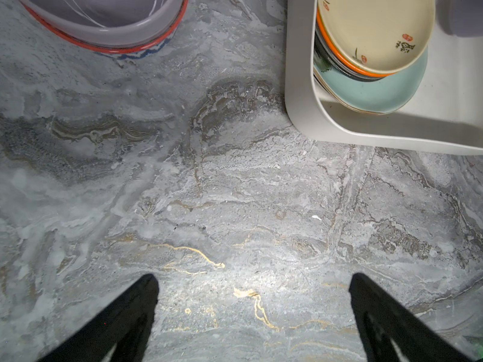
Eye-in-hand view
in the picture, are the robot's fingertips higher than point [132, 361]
yes
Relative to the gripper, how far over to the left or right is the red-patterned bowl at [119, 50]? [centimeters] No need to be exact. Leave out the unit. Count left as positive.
10
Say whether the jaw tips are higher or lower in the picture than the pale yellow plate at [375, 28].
lower
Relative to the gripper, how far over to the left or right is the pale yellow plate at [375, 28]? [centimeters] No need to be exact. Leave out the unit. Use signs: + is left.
-15
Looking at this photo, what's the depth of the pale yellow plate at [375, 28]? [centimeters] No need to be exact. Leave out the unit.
24
